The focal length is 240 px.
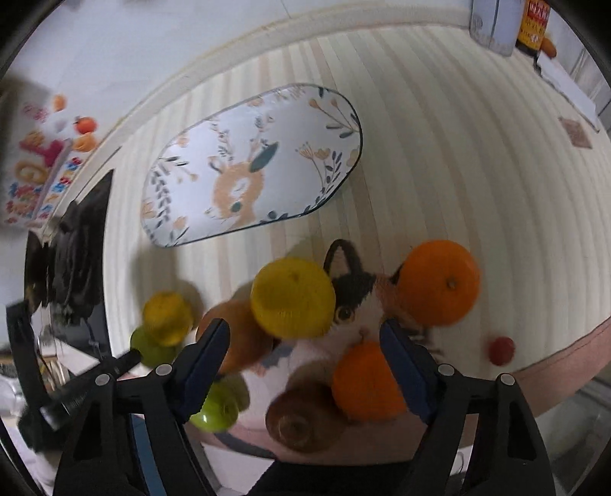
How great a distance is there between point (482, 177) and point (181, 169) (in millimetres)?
346

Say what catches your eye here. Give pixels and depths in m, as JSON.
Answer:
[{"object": "cat mat", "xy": [355, 301], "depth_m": 0.193}]

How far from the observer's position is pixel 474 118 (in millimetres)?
171

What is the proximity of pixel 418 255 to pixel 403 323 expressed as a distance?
6.4cm

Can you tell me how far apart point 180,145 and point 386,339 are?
0.32 m

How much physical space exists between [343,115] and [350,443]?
1.034 ft

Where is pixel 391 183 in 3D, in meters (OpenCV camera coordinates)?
(0.078, -0.068, 0.194)

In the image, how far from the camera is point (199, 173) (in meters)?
0.25

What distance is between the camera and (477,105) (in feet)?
0.56

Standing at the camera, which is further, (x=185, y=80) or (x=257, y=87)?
(x=185, y=80)

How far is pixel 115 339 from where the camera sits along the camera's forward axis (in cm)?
29.5

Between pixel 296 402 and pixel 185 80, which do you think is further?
pixel 185 80

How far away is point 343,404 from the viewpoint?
0.14m

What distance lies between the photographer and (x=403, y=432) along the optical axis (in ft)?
0.53

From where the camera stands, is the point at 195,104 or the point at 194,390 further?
the point at 195,104

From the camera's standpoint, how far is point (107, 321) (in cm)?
30.7

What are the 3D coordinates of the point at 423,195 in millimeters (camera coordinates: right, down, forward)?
(105, -56, 184)

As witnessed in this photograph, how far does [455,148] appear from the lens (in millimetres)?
177
